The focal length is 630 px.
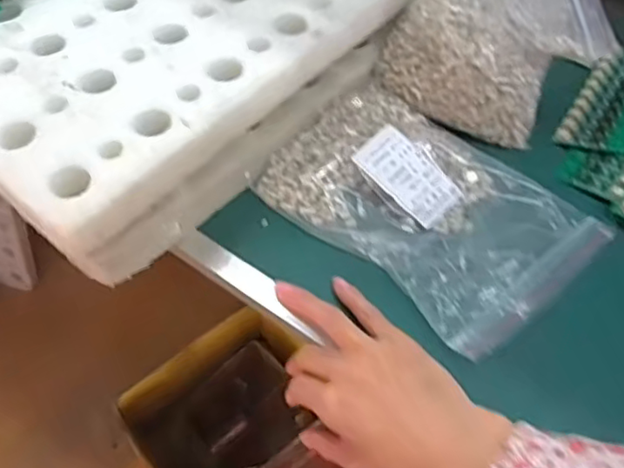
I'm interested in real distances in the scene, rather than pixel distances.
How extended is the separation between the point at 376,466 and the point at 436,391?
58 mm

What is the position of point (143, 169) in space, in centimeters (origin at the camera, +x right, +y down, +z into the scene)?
(-10.9, -4.2, 40.4)

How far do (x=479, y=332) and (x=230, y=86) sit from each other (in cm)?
24.3

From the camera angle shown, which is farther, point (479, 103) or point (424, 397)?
point (479, 103)

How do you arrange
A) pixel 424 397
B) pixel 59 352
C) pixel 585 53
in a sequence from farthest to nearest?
pixel 59 352
pixel 585 53
pixel 424 397

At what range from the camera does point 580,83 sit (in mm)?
587

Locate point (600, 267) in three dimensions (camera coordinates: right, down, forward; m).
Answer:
(0.225, 0.026, 0.507)

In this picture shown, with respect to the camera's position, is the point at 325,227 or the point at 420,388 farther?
the point at 325,227

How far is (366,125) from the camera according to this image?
53.1 cm

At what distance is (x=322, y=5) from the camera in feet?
1.667

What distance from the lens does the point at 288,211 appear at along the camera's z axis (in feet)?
1.629

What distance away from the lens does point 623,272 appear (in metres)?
0.504

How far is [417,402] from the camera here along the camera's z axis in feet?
1.256

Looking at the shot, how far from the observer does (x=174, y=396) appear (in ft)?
3.520

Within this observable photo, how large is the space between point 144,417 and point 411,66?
770mm

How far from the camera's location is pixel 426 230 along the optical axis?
1.578ft

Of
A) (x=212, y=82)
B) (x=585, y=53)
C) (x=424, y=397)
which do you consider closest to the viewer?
(x=424, y=397)

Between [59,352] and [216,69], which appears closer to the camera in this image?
[216,69]

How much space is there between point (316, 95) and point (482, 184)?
0.514 ft

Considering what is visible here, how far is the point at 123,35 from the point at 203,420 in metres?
0.782

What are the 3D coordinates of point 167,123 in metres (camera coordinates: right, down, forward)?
(-0.099, -0.075, 0.430)

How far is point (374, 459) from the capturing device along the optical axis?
1.265 feet

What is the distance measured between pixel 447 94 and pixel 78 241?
313 millimetres
